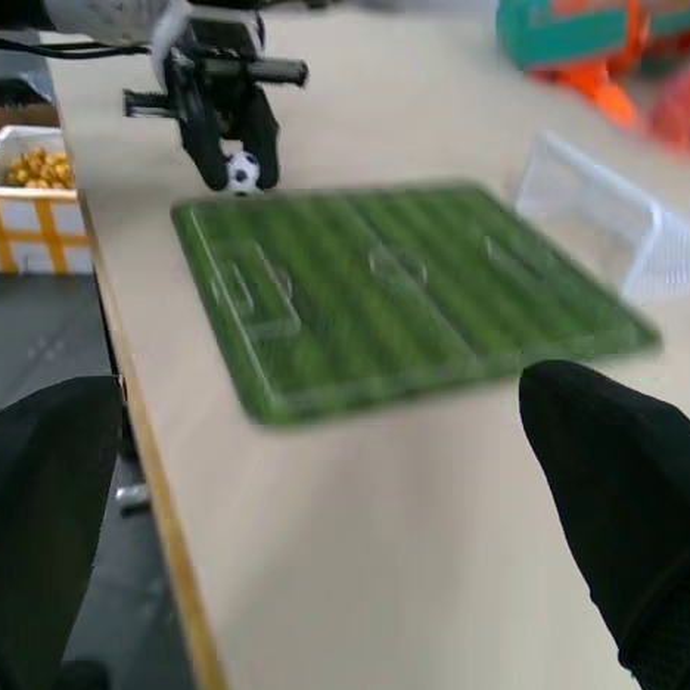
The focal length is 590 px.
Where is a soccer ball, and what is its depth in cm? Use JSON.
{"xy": [244, 165], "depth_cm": 29.9}
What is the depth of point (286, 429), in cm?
24.4
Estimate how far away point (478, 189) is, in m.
0.443
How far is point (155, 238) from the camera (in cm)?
34.8
